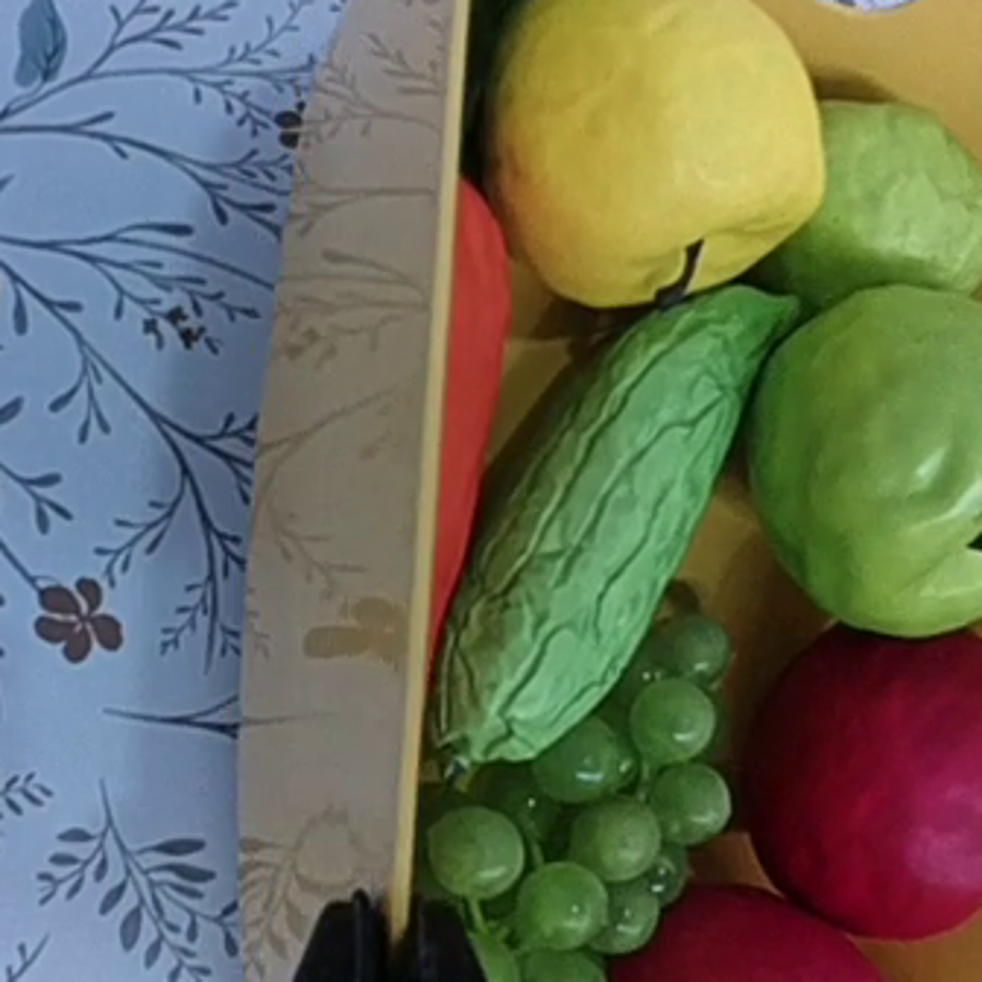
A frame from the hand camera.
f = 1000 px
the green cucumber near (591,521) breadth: 38 millimeters
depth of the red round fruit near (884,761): 190 millimeters
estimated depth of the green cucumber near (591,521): 187 millimeters
